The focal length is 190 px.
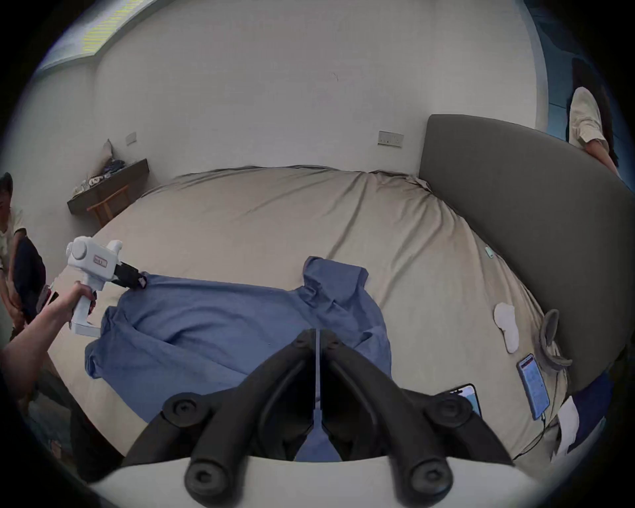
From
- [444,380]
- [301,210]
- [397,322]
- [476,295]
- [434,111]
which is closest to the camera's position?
[444,380]

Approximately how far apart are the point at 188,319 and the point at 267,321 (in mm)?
165

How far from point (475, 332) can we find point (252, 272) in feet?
1.713

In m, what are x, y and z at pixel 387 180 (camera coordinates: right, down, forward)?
(0.434, -0.459, 1.067)

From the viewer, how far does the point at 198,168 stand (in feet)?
3.927

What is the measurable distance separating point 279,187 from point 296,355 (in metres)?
0.891

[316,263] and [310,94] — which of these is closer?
[316,263]

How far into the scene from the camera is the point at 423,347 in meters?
0.281

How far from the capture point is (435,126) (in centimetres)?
84.3

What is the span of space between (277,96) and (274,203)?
832 millimetres

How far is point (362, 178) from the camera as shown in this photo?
3.429 ft

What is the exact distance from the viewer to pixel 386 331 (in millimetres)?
312

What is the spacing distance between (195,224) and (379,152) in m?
1.181

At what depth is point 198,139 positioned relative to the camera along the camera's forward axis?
41.43 inches

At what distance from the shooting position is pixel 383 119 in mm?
980

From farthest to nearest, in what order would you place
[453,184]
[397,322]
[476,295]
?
[453,184], [476,295], [397,322]

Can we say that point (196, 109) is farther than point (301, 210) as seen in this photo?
Yes

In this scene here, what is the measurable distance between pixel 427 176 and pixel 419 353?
1.159 m

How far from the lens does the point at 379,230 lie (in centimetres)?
57.9

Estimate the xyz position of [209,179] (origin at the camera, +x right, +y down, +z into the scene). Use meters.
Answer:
(-0.699, -0.487, 1.034)

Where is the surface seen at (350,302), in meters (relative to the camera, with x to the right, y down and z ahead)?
(0.061, 0.088, 0.334)

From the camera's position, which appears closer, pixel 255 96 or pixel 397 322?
pixel 397 322

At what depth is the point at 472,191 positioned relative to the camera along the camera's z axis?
63.5 cm
